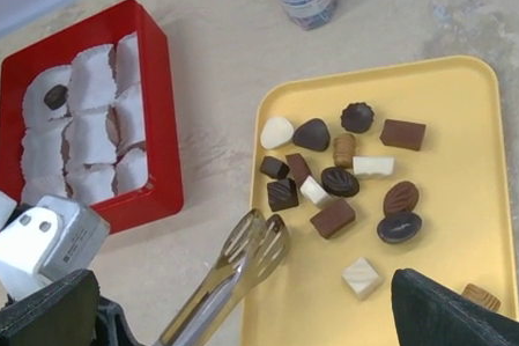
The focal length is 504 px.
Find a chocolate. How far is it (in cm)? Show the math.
Position in the image: (339, 182)
Edge pixels: (325, 169), (352, 196)
Span in pixels = √((352 − 325)² + (196 − 169)²) = 38 px
Physical span ≈ 3.4 cm
Distance = focal length × physical span ÷ span in pixels = 504 × 3.4 ÷ 38 = 45.1 cm
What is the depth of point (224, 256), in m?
0.42
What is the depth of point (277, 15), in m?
0.55
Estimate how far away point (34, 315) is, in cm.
10.6
